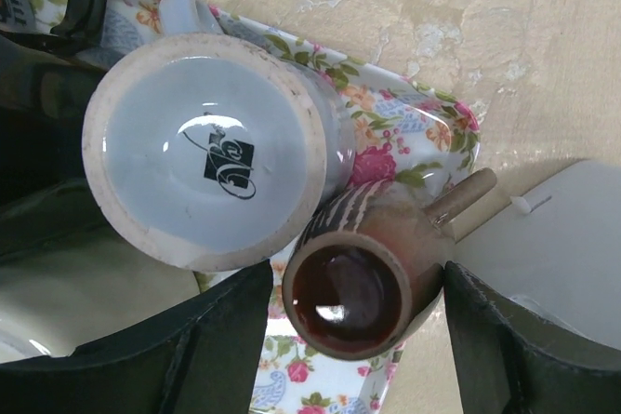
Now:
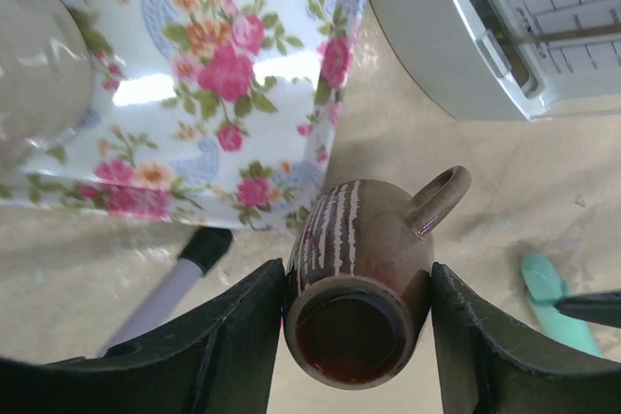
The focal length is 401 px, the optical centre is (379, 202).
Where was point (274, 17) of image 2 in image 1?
hidden
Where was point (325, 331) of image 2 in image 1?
moved
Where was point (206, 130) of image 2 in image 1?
[279, 364]
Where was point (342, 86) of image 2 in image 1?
[400, 350]
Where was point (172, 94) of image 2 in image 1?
hidden
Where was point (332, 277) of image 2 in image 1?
moved
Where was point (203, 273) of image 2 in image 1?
out of view
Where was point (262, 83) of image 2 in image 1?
hidden
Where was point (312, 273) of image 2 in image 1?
moved
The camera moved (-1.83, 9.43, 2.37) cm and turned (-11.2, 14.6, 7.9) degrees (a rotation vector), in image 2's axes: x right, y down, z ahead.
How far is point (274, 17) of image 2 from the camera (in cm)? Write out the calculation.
In image 1: hidden, so can't triangulate
Depth by eye ≈ 18.9 cm
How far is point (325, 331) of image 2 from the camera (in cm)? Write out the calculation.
In image 1: it moved, so can't triangulate
Depth by eye ≈ 12.0 cm
